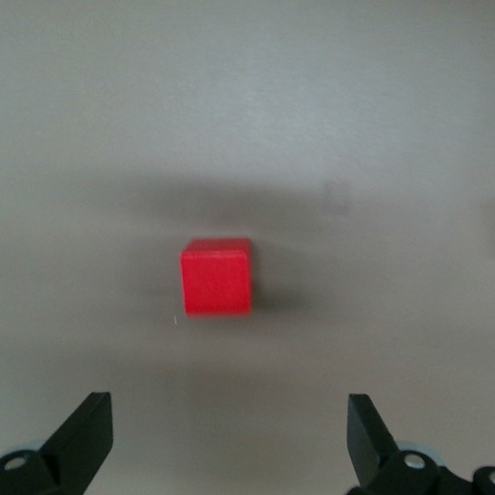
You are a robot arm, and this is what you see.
Q1. I need to point straight at the red block near <215, 265>. How much left/right, how much up/down?
A1. To face the red block near <215, 265> head-on, the hand should translate 1.9 centimeters to the left and 4.2 centimeters up.

Q2. How far forward of the tool tip is the red block near <215, 265>, along the tool axis?
A2. The approach depth from the fingertips to the red block near <215, 265> is about 12.4 centimeters.

